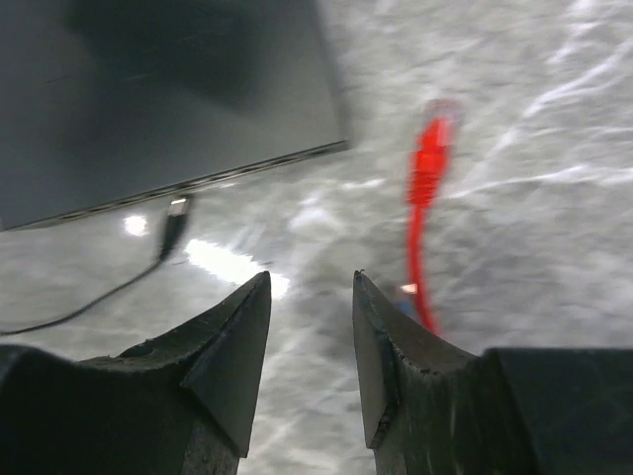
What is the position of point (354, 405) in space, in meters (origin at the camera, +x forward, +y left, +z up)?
(0.184, -0.015, -0.080)

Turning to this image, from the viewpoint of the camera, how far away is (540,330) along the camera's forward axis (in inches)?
6.67

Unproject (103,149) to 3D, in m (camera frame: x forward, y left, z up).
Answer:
(0.158, 0.090, 0.035)

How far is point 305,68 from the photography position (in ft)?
0.480

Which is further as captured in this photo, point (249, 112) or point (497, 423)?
point (249, 112)

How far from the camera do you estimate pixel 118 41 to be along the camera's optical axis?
152 millimetres

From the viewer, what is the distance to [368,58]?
16.7cm

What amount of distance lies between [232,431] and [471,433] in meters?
0.069

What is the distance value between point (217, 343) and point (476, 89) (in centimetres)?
14.6

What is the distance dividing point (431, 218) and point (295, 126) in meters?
0.071

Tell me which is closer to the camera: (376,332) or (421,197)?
(376,332)

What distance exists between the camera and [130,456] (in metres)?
0.051

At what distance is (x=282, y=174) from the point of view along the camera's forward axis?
17.7cm

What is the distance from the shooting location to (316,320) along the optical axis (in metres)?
0.182

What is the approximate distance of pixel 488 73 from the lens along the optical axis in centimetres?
16.2

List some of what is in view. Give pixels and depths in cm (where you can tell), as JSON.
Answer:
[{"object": "red plug", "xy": [431, 148], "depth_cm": 15.7}, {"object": "worktop", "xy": [554, 120], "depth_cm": 16.0}, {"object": "thin cable", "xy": [414, 268]}]

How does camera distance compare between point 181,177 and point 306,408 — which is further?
point 306,408

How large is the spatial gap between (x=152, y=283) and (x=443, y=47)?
0.563 ft
